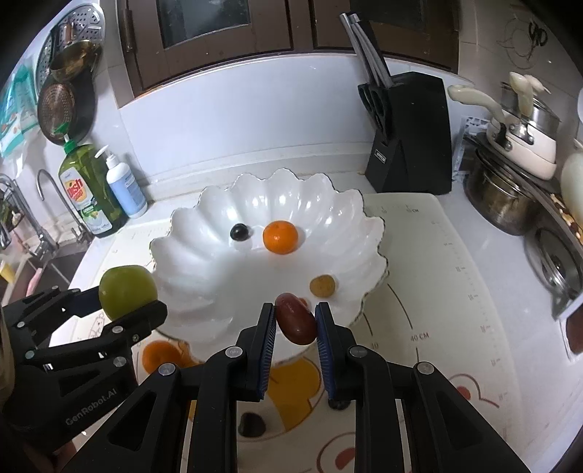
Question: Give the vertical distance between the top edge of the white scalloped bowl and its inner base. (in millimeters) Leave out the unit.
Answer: 59

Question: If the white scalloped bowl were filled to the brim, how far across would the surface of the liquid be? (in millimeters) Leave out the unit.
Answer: 260

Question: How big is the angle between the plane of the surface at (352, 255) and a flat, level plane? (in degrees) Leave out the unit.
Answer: 52

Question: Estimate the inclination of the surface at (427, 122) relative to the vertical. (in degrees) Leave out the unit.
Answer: 1

